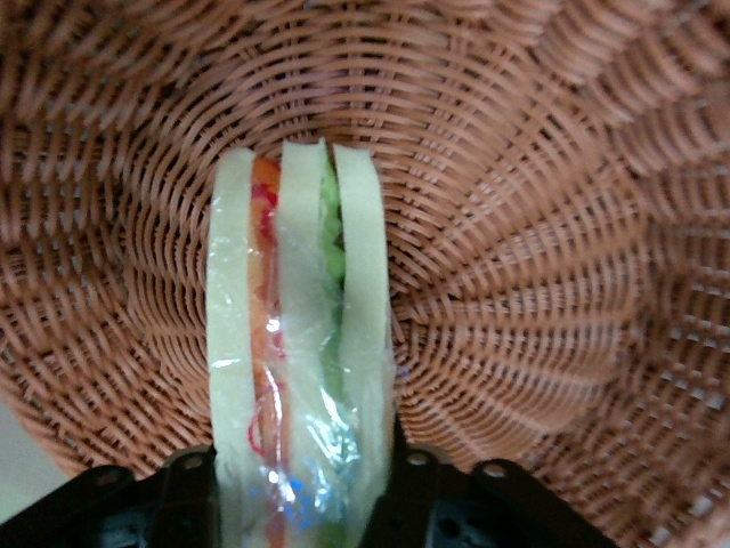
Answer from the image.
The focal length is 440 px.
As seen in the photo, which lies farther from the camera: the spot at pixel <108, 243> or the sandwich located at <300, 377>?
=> The spot at pixel <108, 243> is farther.
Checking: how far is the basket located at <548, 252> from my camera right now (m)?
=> 0.16 m, roughly.
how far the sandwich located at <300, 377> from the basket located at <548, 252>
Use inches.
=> Looks like 4 in.
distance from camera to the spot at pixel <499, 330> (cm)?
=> Its depth is about 18 cm.
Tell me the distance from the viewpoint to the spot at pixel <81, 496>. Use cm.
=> 10 cm or so.
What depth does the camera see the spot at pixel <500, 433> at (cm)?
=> It's about 20 cm away.
